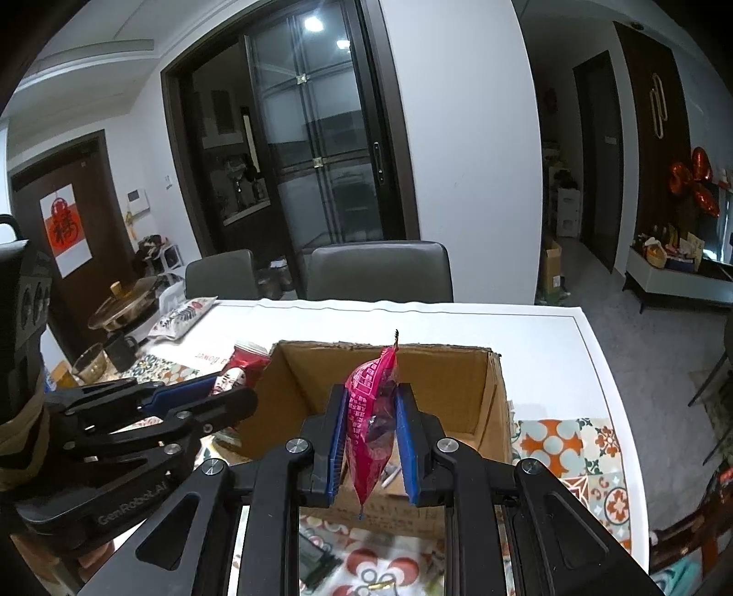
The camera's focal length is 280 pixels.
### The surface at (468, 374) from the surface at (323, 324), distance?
A string stretched from the surface at (468, 374) to the surface at (323, 324) would measure 400 mm.

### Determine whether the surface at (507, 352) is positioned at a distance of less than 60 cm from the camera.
yes

